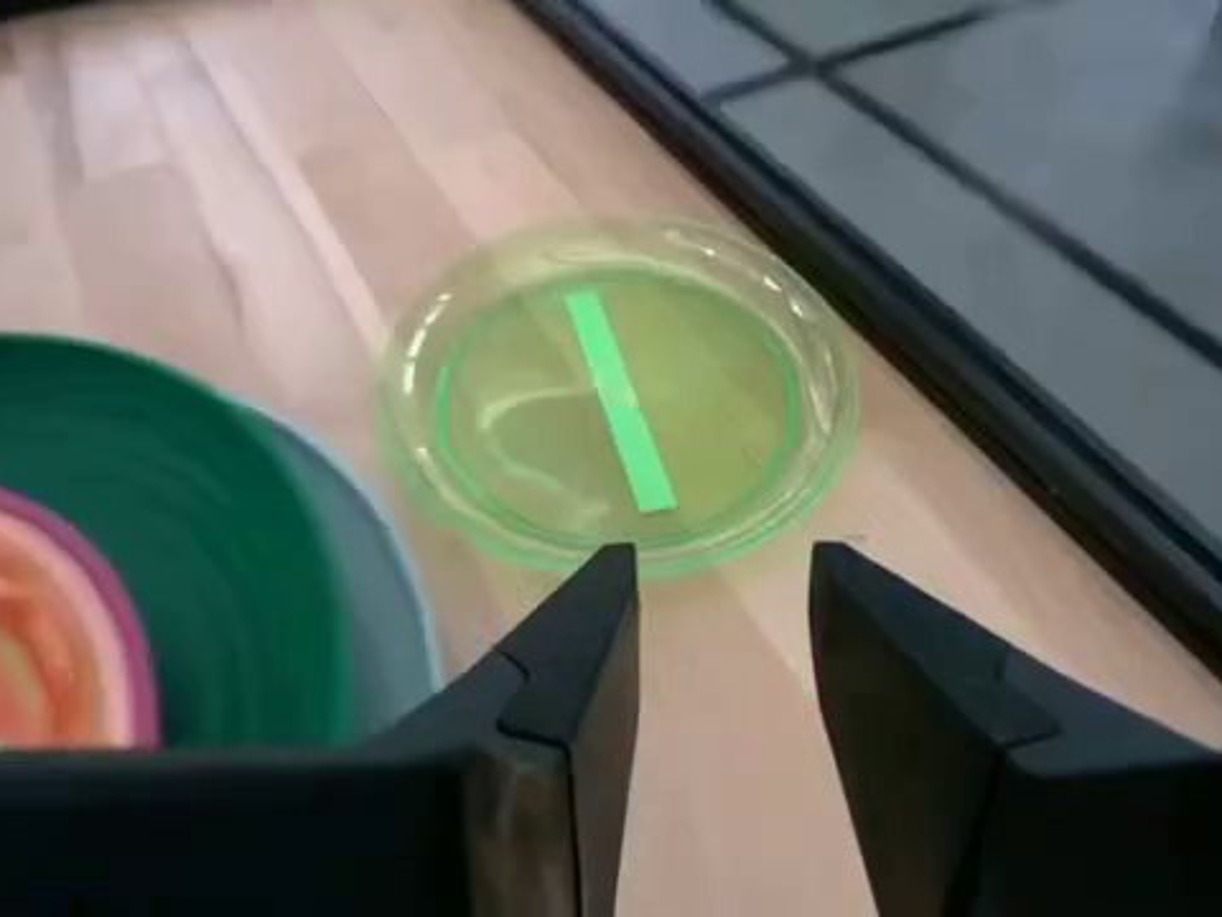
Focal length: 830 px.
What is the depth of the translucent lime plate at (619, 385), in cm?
28.6
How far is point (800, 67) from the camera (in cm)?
202.1
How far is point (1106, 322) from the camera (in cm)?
145.6
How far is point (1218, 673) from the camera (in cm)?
22.6
